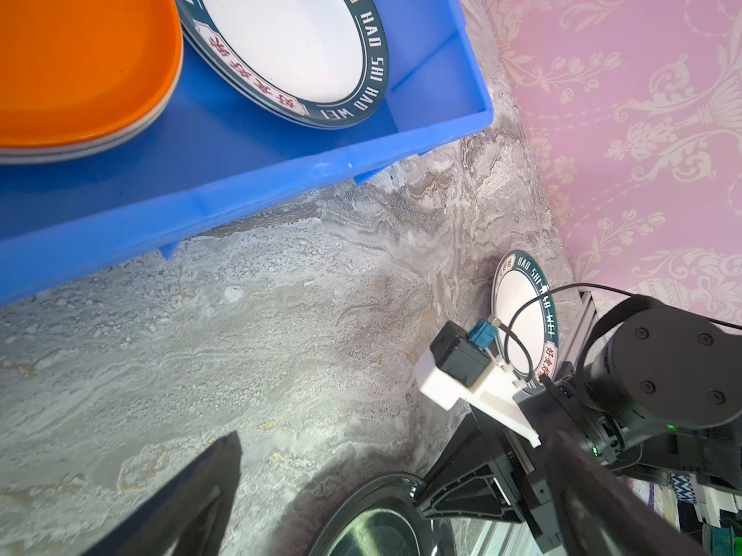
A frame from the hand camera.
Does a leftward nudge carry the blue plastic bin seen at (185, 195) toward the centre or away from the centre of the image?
away from the centre
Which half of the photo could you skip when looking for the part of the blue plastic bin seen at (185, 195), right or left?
right
